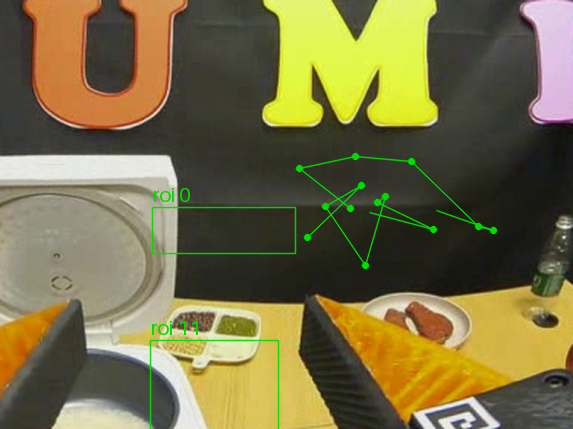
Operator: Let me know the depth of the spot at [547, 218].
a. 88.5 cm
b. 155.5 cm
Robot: a.
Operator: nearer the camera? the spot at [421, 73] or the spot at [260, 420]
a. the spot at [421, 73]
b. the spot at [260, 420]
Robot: b.
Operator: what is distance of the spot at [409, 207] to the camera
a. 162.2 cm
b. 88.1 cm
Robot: b.
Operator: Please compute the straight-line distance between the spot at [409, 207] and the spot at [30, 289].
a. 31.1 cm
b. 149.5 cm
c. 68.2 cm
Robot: c.
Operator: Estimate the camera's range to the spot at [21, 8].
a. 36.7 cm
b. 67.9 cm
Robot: b.
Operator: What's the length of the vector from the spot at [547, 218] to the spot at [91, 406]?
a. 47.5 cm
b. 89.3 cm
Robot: b.
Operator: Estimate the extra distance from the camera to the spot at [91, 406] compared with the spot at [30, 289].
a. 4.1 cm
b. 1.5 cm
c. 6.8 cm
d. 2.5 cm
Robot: c.
